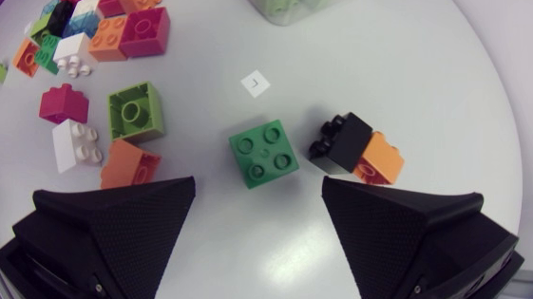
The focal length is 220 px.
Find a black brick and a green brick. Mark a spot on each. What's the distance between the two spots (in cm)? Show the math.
Black brick: at (339, 141), depth ≈ 11.4 cm
Green brick: at (265, 155), depth ≈ 11.9 cm
Gap in the image plane ≈ 4.2 cm
Depth gap = 11.9 − 11.4 = 0.5 cm
Straight-line distance = √(gap in the image plane² + depth gap²) = √(4.2² + 0.5²) = 4.2 cm
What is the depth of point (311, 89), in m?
0.15
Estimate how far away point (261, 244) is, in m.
0.13
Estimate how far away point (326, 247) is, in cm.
13.0
